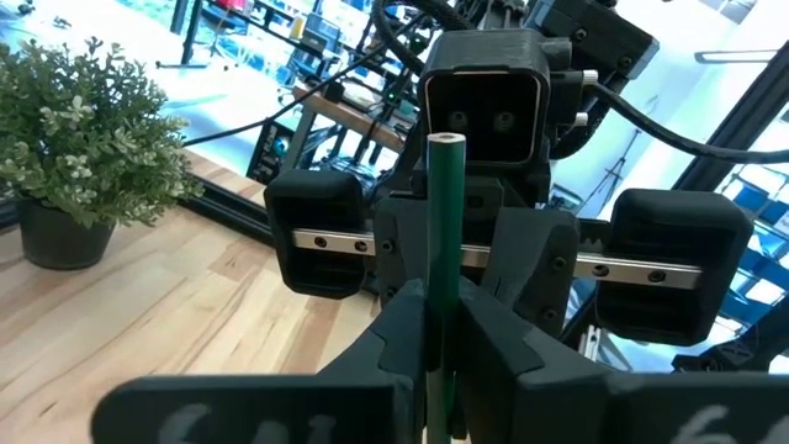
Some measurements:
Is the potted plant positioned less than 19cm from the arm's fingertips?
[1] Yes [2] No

2

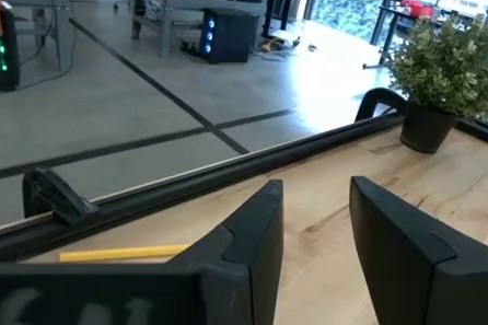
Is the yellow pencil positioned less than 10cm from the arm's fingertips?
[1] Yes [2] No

2

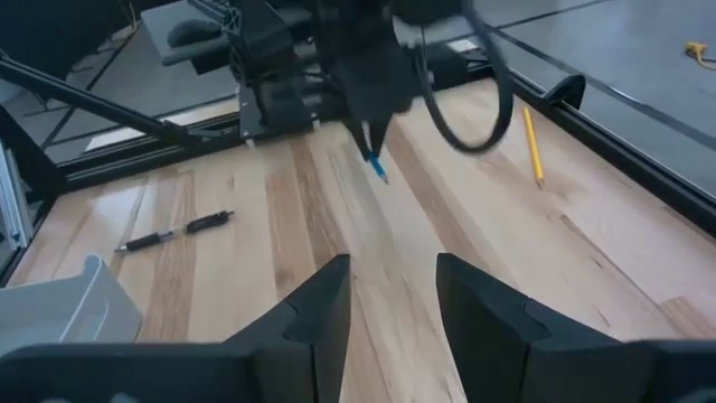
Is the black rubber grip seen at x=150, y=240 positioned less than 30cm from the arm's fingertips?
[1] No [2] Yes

1

